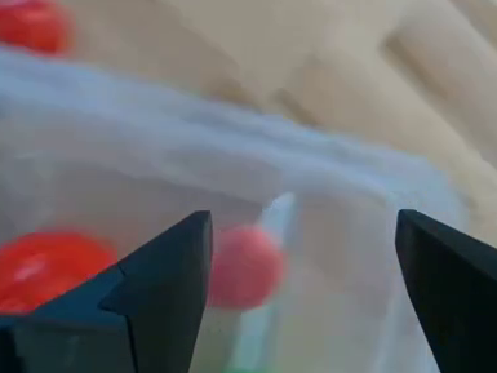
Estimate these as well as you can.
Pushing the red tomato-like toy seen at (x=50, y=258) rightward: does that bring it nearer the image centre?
yes
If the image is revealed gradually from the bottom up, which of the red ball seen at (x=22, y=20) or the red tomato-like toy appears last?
the red ball
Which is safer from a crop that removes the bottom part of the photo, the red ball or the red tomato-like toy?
the red ball
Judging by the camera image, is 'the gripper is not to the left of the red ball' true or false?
true
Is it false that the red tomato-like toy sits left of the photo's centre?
no
